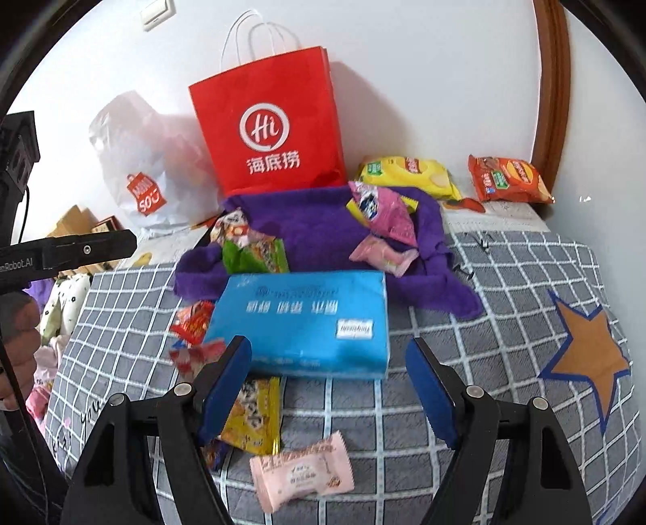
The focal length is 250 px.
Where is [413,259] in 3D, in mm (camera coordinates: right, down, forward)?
(101, -18, 283)

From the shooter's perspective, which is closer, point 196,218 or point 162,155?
point 162,155

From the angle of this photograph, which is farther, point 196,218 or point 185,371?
point 196,218

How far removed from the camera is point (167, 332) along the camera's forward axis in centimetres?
26.8

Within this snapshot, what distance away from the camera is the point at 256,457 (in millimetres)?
156

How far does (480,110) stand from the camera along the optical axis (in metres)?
0.35

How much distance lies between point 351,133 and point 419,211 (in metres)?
0.23

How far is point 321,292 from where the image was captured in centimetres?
20.6

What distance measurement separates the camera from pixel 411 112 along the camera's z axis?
1.280ft

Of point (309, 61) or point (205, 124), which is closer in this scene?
point (309, 61)

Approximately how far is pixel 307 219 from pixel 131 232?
28.9cm

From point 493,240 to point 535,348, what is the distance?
0.17 metres

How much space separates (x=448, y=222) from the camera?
34.8 centimetres

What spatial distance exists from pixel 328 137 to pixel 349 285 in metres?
0.26

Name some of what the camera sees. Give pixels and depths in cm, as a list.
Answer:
- pink packet (303, 473): 13.6 cm
- yellow packet (254, 416): 16.4 cm
- grey checked cloth (505, 290): 24.1 cm
- purple cloth-lined tray (315, 229): 36.8 cm
- blue tissue pack (307, 323): 18.8 cm

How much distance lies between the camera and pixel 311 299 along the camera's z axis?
20.2 cm

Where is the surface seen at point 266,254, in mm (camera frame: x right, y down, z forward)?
(-74, -24, 289)

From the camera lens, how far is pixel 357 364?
0.559ft
